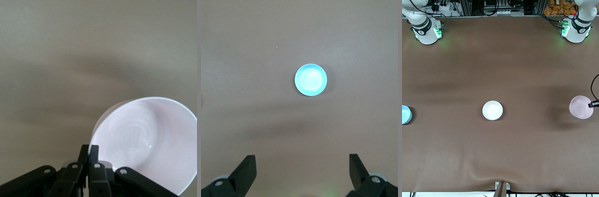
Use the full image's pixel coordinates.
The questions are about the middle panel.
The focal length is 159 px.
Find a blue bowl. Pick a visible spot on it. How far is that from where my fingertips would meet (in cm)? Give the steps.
Where the fingertips would meet: at (302, 157), depth ≈ 16.4 cm
Blue bowl: at (310, 80), depth ≈ 62.3 cm
Forward = object depth - fingertip depth = 62.3 - 16.4 = 45.9 cm
Right of the fingertips ≈ 0.1 cm
Down from the fingertips ≈ -13.4 cm
Total distance = √(forward² + right² + down²) = √(45.9² + 0.1² + (-13.4)²) = 47.8 cm
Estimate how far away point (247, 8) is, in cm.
60.2
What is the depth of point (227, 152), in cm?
68.4
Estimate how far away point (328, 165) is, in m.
0.686
